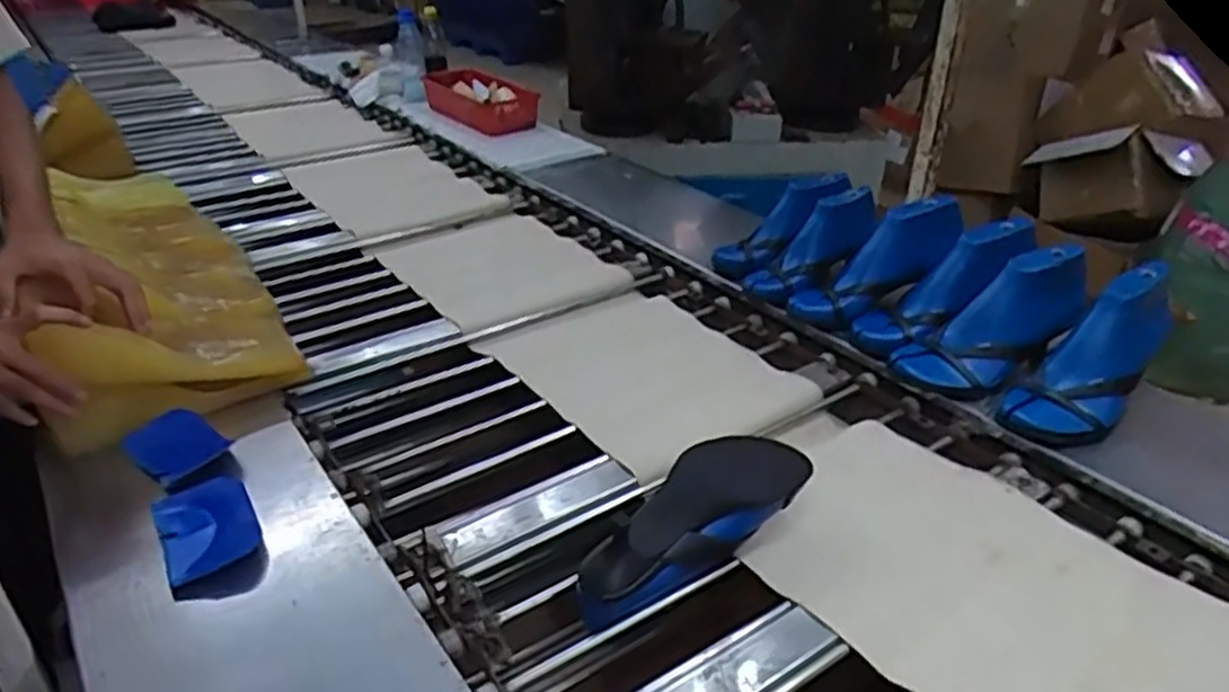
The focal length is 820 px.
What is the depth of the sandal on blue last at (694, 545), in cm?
77.3
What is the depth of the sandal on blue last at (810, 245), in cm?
120.2
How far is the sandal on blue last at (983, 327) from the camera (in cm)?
99.7
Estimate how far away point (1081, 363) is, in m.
0.879
